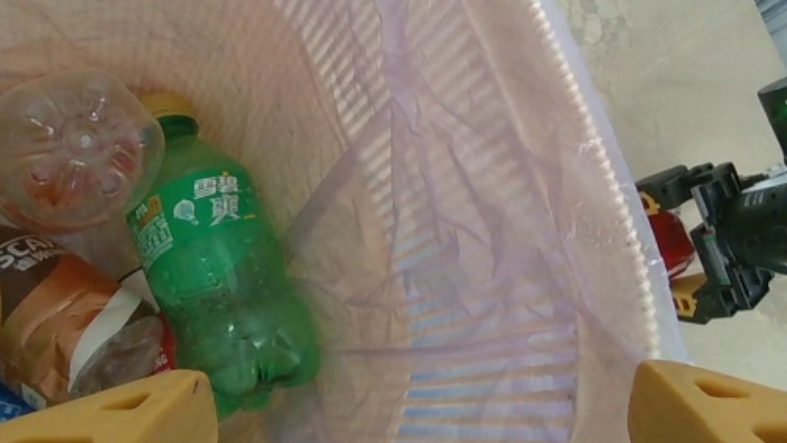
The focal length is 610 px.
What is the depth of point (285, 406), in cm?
27.4
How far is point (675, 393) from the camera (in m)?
0.078
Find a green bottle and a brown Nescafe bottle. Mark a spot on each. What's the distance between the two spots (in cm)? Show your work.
Green bottle: at (215, 266), depth ≈ 26.1 cm
Brown Nescafe bottle: at (27, 304), depth ≈ 25.4 cm
Offset across the image ≈ 7.8 cm
Depth offset = 26.1 - 25.4 = 0.7 cm
Distance = √(offset across the image² + depth offset²) = √(7.8² + 0.7²) = 7.8 cm
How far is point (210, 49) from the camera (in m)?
0.283
